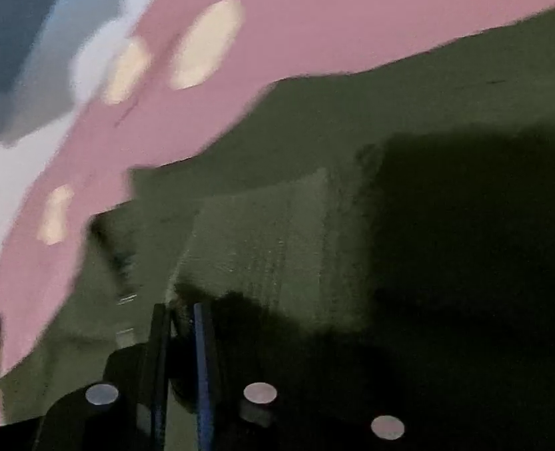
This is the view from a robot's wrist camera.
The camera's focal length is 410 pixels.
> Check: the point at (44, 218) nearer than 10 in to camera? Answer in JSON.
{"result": false}
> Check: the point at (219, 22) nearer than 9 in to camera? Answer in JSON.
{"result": false}
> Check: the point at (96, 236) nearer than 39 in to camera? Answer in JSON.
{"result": true}
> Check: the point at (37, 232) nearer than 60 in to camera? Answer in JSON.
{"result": true}
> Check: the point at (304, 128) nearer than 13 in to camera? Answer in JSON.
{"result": true}
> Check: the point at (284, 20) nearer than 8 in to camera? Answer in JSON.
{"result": false}
